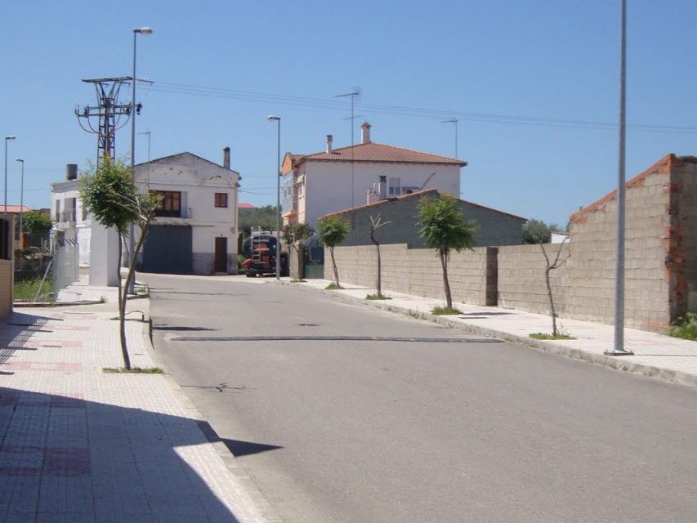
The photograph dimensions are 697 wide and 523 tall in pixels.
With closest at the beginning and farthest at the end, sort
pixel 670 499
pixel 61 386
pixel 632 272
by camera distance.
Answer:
pixel 670 499, pixel 61 386, pixel 632 272

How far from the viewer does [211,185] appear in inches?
2733

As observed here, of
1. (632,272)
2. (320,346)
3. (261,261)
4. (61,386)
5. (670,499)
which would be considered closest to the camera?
(670,499)

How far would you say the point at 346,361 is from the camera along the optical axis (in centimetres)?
1514

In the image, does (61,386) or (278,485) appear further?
(61,386)

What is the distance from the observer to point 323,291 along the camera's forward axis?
40.9m

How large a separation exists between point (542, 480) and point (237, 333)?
512 inches

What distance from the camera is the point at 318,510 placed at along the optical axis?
6501 millimetres

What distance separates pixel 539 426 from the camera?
9.75 m

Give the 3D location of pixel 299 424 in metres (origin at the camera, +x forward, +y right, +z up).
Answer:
(9.71, -0.53, -1.75)

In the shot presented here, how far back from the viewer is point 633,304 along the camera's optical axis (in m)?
20.9

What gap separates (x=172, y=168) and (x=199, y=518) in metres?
64.8

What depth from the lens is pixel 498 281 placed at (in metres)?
29.1

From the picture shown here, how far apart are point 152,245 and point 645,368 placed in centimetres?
5609

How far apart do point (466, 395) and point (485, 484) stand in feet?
15.2

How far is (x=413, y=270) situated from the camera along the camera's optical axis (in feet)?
119

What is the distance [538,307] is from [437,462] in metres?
18.9

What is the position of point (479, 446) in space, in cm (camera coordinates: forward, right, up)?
(865, 123, -175)

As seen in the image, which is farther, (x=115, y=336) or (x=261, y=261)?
(x=261, y=261)

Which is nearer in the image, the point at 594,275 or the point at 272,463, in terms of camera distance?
the point at 272,463

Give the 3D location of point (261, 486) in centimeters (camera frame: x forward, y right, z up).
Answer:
(718, -69, -179)

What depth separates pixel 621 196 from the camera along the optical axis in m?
16.5

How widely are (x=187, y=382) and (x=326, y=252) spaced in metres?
38.9
